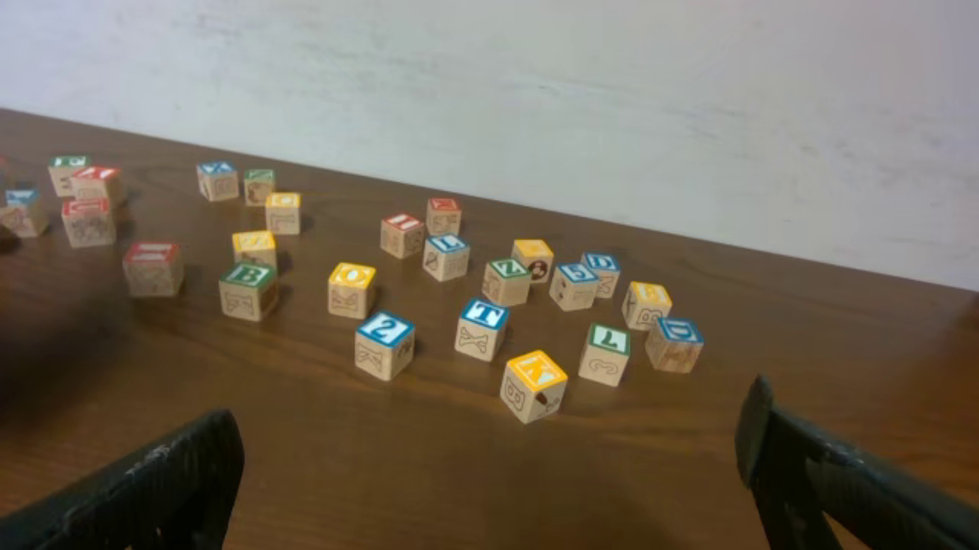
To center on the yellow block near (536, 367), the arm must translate right.
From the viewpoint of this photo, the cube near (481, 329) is 35.0 centimetres away.
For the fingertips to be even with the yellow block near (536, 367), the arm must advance 19.0 centimetres.
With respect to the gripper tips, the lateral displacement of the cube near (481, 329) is 0.4 centimetres to the left.
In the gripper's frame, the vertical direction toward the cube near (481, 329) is down.
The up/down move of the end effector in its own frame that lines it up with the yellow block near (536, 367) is 11.4 centimetres down.
